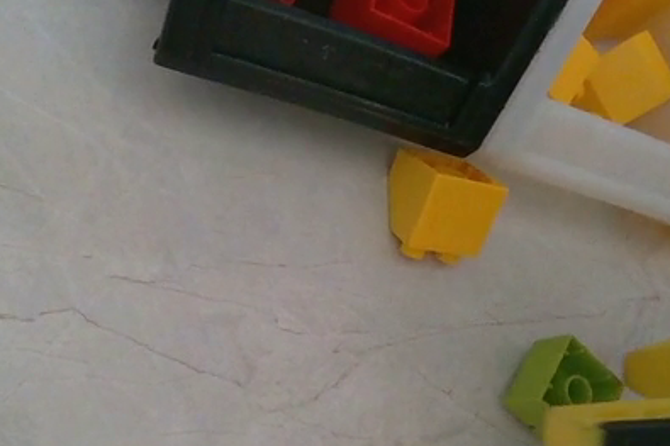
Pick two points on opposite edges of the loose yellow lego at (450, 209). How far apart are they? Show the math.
Real span ≈ 4.0 cm
Edges: (389, 199), (496, 218)
Span in pixels = sqrt((496 - 389)^2 + (218 - 199)^2) = 109 px
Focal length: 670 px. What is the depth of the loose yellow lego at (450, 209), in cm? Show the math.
Depth = focal length * real span / span in pixels = 670 * 4.0 / 109 = 24.6 cm
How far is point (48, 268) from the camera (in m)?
0.20
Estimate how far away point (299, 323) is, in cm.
23.4
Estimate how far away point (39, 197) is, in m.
0.21
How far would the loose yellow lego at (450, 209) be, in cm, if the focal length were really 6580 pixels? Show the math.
Depth = focal length * real span / span in pixels = 6580 * 4.0 / 109 = 241.5 cm
